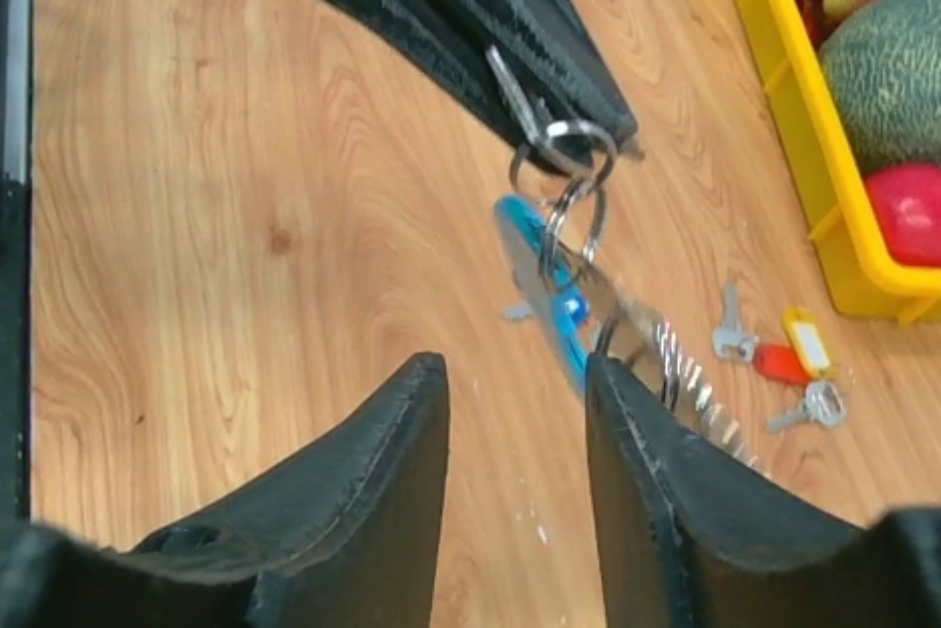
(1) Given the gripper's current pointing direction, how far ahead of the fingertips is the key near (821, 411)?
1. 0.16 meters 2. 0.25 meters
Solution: 1
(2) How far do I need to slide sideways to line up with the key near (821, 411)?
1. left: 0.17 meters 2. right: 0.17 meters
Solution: 2
